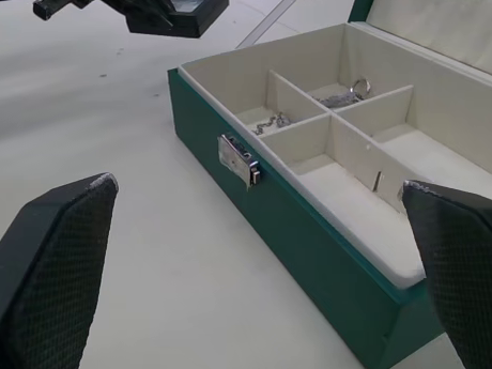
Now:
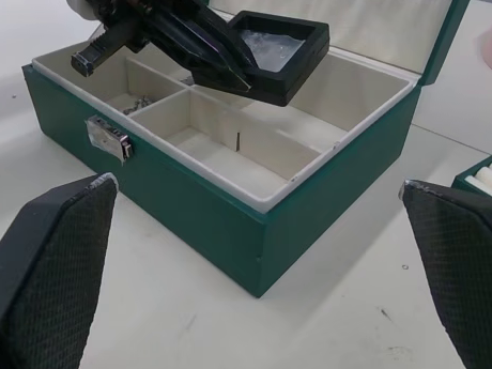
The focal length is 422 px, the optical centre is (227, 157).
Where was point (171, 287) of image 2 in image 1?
[276, 337]
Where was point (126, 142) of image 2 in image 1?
[255, 168]
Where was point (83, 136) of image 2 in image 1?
[214, 152]
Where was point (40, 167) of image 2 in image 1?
[168, 171]
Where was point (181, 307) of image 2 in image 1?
[283, 364]
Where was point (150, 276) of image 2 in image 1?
[255, 318]
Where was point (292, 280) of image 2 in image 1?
out of view
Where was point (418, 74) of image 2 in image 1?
out of view
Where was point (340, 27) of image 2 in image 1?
out of view
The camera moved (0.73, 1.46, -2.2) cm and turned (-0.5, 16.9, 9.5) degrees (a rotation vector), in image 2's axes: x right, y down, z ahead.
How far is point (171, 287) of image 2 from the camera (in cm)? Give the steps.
In image 1: (276, 337)
Lens distortion: small
With the camera's turn undone = (276, 337) rotated by (0.5, -16.9, -9.5) degrees = (180, 332)
Shift in y = 332 - 287 = 45 px
Pixels from centre = 332 - 157 = 175 px
Depth = (focal length * move down - pixels from centre * move ahead) / shift = (422 * 1.46 - 175 * (-2.2)) / 45 = (616.12 - (-385)) / 45 = 1001.12 / 45 = 22.2 cm
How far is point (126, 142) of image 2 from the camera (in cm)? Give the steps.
In image 1: (255, 168)
Lens distortion: small
With the camera's turn undone = (255, 168) rotated by (0.5, -16.9, -9.5) degrees = (131, 170)
Shift in y = 170 - 142 = 28 px
Pixels from centre = 170 - 157 = 13 px
Depth = (focal length * move down - pixels from centre * move ahead) / shift = (422 * 1.46 - 13 * (-2.2)) / 28 = (616.12 - (-28.6)) / 28 = 644.72 / 28 = 23.0 cm
